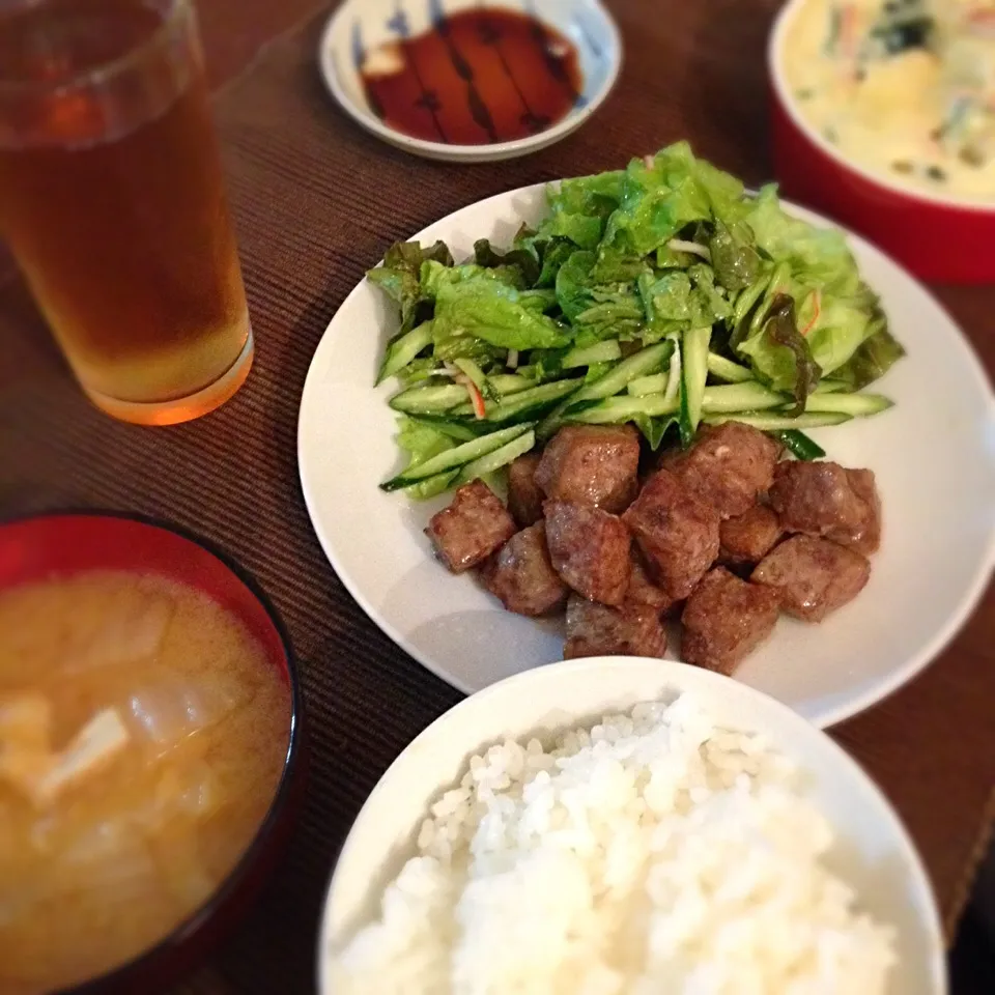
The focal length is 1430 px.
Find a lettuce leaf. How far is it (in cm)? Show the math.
Pixel: (671, 199)
Opposite edges: (605, 229), (733, 176)
Apparent size = sqrt((733 - 605)**2 + (229 - 176)**2) = 139 px
Physical size ~ 4.9 cm
Depth = focal length * physical size / apparent size = 1430 * 4.9 / 139 = 50.4 cm
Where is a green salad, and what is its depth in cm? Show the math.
Pixel: (630, 324)
Opposite edges: (386, 358), (871, 291)
Apparent size = sqrt((871 - 386)**2 + (358 - 291)**2) = 490 px
Physical size ~ 17.3 cm
Depth = focal length * physical size / apparent size = 1430 * 17.3 / 490 = 50.5 cm
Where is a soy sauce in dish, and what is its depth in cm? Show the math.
Pixel: (475, 79)
Opposite edges: (365, 87), (578, 70)
Apparent size = sqrt((578 - 365)**2 + (87 - 70)**2) = 214 px
Physical size ~ 8.8 cm
Depth = focal length * physical size / apparent size = 1430 * 8.8 / 214 = 58.8 cm
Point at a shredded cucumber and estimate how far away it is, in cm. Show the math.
Pixel: (456, 456)
Opposite edges: (380, 488), (531, 426)
Apparent size = sqrt((531 - 380)**2 + (488 - 426)**2) = 163 px
Physical size ~ 5.6 cm
Depth = focal length * physical size / apparent size = 1430 * 5.6 / 163 = 49.1 cm
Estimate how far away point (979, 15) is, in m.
0.521
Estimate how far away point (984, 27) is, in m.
0.517
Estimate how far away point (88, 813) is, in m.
0.390
